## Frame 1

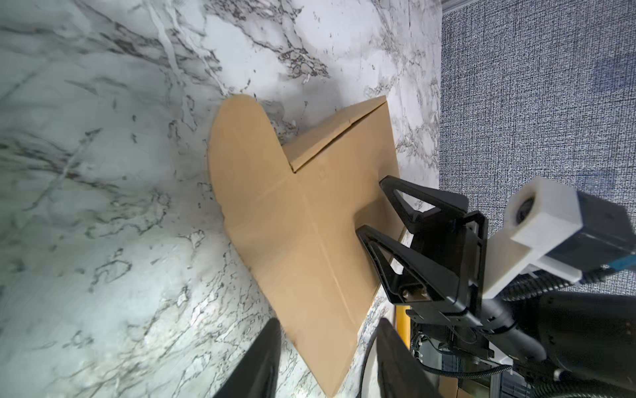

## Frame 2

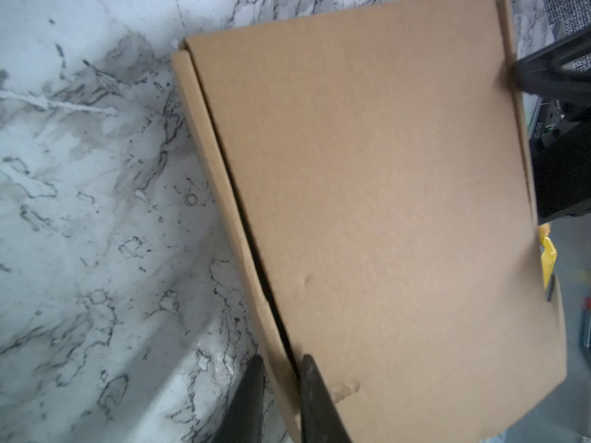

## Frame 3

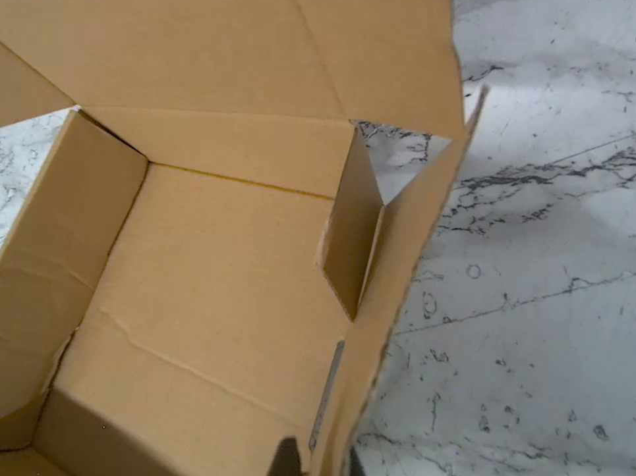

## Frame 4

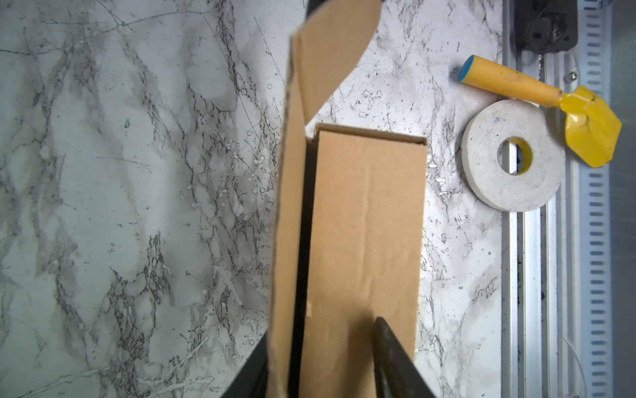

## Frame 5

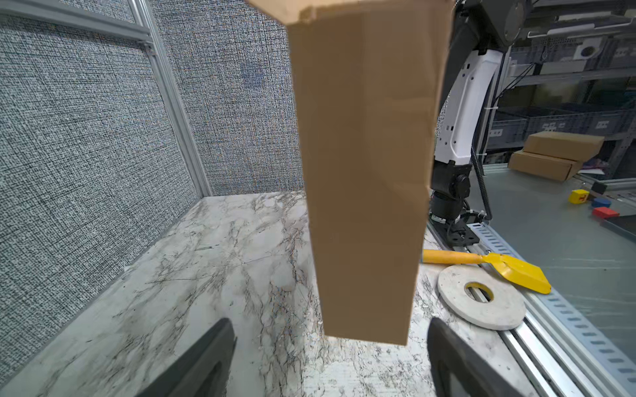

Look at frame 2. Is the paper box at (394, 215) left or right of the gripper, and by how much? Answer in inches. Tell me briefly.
Probably 2.0 inches to the right.
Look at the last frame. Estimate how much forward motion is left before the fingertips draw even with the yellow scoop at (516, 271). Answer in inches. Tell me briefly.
Approximately 8.9 inches.
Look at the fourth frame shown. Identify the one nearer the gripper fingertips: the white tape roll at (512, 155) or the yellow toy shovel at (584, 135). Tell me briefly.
Should be the white tape roll.
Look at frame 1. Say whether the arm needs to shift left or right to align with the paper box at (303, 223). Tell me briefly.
Left, I think.
